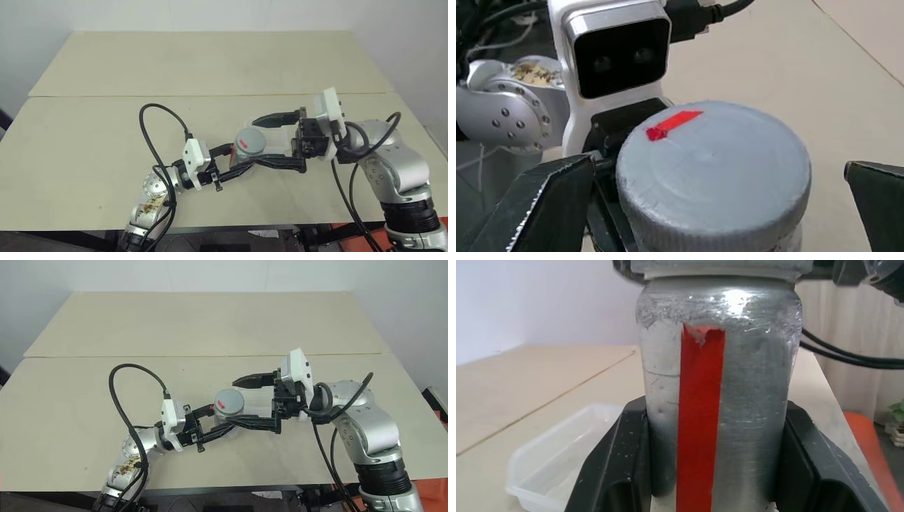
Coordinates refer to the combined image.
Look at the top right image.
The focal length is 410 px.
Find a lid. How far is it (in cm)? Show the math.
Position in the image: (712, 176)
Endpoints: (617, 181), (809, 181)
Size in the image = 809 − 617 = 192 px
True size ≈ 4.9 cm
Distance from the camera = focal length × true size / size in the image = 410 × 4.9 / 192 = 10.5 cm
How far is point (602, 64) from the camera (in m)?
0.16
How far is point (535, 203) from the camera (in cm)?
6.9
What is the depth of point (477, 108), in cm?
26.6
